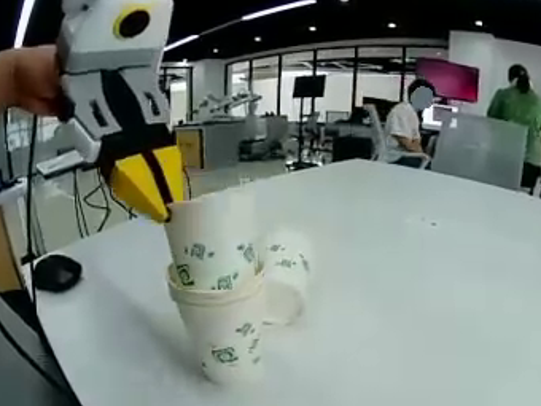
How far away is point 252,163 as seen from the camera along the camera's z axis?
5.407 meters

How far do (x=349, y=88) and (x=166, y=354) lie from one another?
5628mm

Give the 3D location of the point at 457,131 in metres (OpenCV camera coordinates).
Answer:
(0.909, -0.396, 1.477)

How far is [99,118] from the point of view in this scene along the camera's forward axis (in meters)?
0.201

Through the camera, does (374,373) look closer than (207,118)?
Yes

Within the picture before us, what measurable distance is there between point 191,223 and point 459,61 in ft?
16.942

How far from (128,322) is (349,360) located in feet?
0.751

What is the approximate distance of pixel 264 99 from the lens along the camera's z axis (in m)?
5.560

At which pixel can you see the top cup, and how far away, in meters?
[214,249], 0.200 meters

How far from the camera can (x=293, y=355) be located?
0.861ft

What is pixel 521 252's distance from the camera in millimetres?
445

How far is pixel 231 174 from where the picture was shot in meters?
4.696

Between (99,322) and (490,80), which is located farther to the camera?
(490,80)

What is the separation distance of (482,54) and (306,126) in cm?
294.4

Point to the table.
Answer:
(459, 335)

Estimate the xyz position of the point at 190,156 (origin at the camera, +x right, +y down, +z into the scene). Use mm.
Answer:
(-1266, -744, 5157)

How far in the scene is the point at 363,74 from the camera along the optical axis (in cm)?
522.6

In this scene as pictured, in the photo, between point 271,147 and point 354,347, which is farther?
point 271,147

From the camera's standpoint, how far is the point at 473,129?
4.645ft
